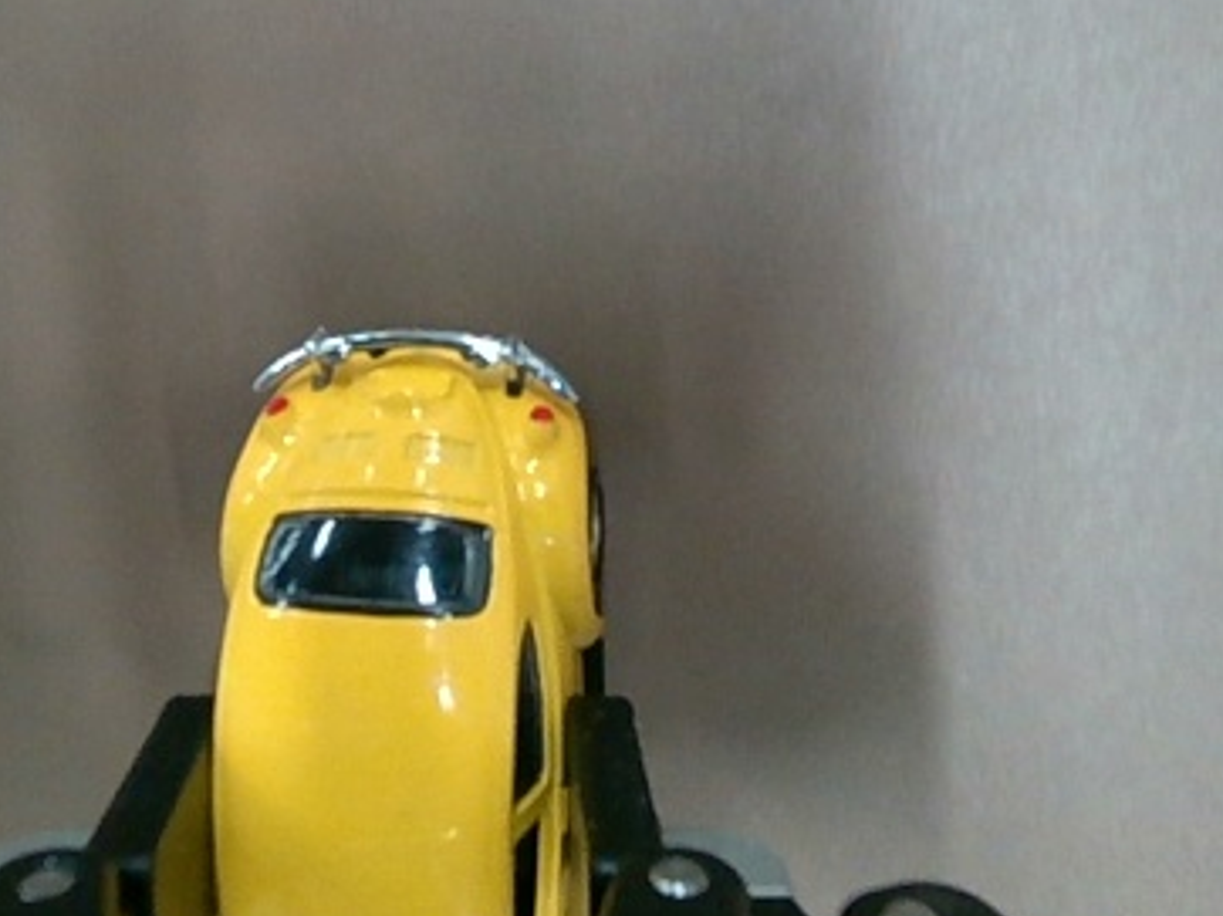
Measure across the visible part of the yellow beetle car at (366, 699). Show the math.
Real span: about 3.7 cm
Edge pixels: (217, 699), (572, 699)
Apparent span = 572 - 217 = 355 px
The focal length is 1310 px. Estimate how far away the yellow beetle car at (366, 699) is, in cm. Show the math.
Depth = focal length * real span / apparent span = 1310 * 3.7 / 355 = 13.7 cm
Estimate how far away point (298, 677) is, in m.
0.132
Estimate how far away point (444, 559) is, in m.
0.133
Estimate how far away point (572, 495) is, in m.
0.145
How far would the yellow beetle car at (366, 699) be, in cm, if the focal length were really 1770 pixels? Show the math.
Depth = focal length * real span / apparent span = 1770 * 3.7 / 355 = 18.4 cm
